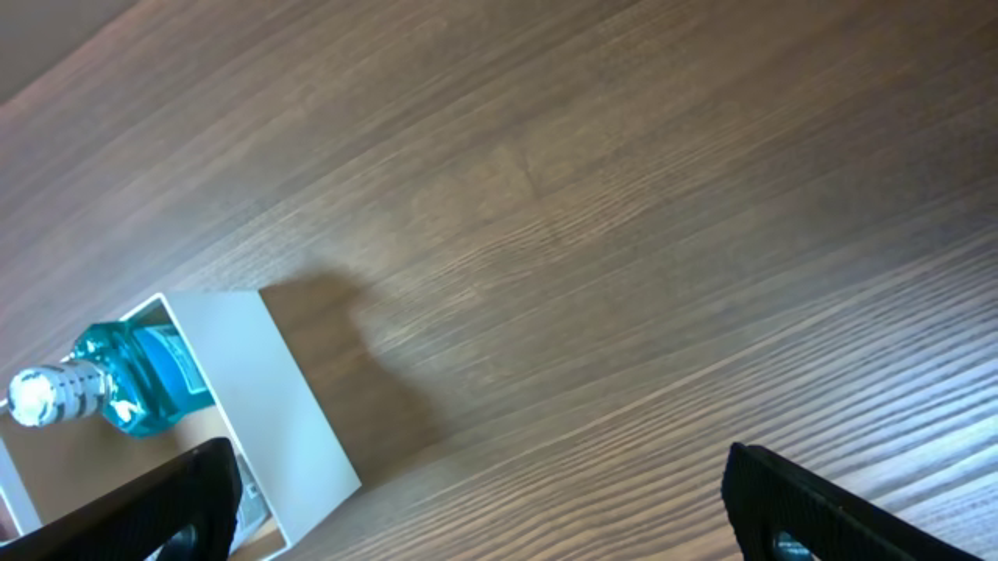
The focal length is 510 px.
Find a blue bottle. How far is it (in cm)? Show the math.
Location: (130, 376)
Edge pixels: (108, 419), (115, 323)
Size in pixels = sqrt((115 - 108)**2 + (419 - 323)**2) = 96 px
Physical size ~ 6.0 cm
Depth = focal length * physical size / size in pixels = 510 * 6.0 / 96 = 31.9 cm
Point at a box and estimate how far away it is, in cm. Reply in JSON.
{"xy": [67, 460], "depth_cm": 39.8}
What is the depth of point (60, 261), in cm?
46.4
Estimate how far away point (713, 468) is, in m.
0.363
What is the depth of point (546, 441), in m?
0.384
